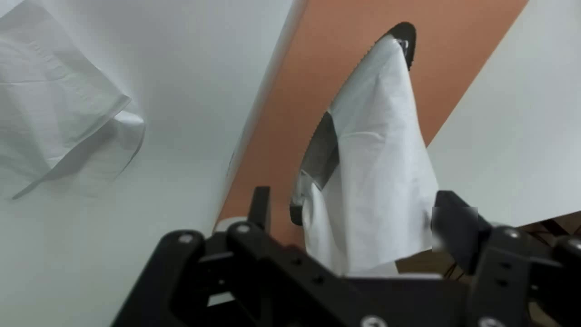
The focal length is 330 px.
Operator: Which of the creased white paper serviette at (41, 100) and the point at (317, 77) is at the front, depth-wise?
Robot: point at (317, 77)
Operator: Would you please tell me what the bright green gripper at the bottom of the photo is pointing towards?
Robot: The gripper is actually black rather than green, and it points towards a white tissue sticking out of a dark slot.
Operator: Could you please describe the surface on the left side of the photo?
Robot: It is a smooth, plain white surface.
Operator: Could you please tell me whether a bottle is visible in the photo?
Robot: No, there isn't one.
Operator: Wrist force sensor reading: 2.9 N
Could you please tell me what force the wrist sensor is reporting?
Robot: 2.9 N
